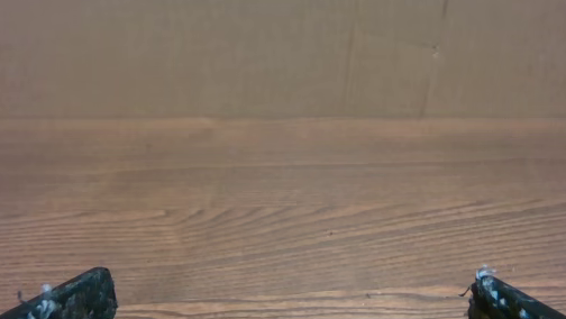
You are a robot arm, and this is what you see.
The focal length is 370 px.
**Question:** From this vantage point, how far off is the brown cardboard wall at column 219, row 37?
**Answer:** ~0.563 metres

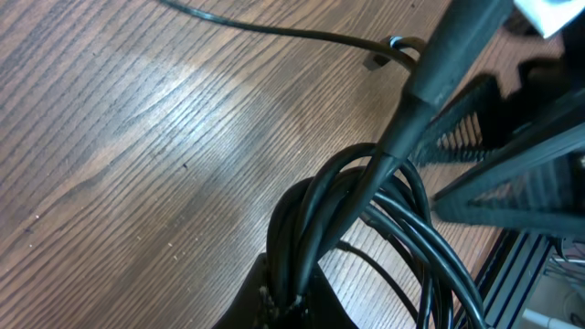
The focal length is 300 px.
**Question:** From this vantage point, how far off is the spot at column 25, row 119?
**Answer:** ~0.199 metres

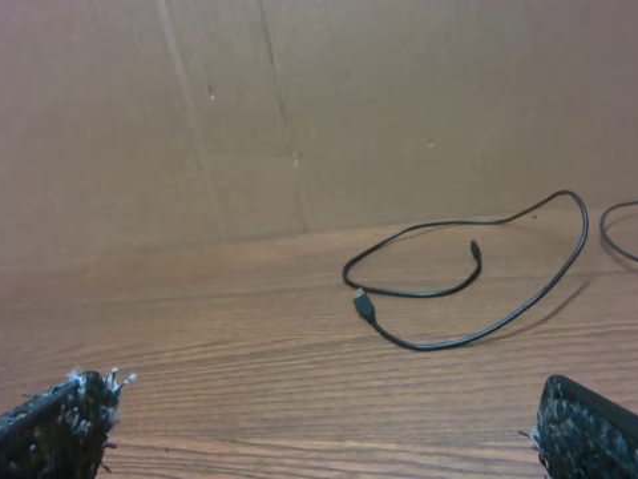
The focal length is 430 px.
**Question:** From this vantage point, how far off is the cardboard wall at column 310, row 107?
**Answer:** ~0.590 metres

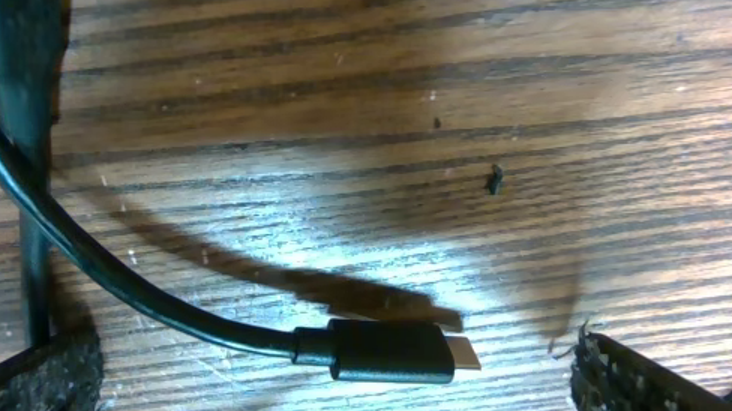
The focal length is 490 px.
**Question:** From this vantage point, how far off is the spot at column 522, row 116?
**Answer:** ~0.080 metres

